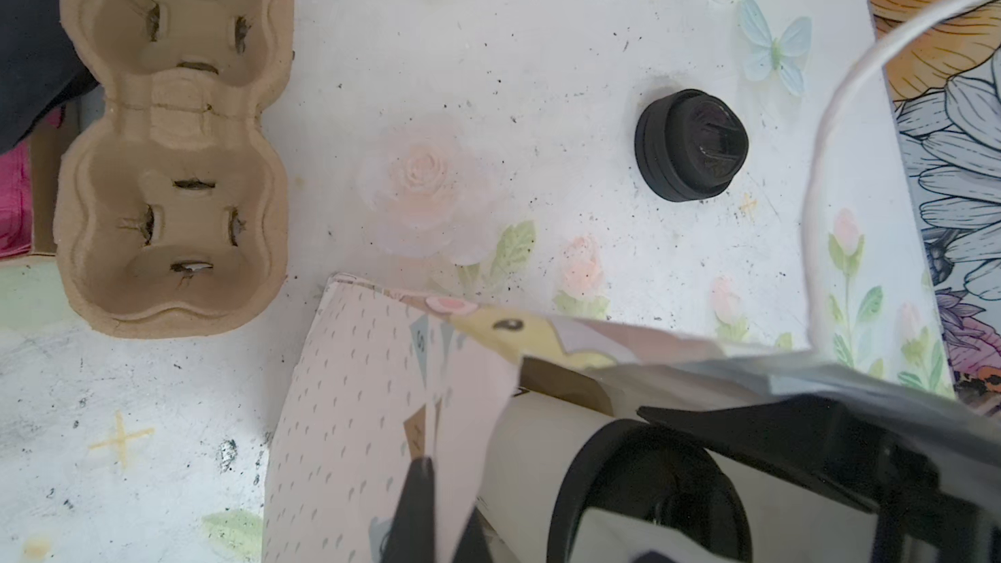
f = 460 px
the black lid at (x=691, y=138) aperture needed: 94 millimetres
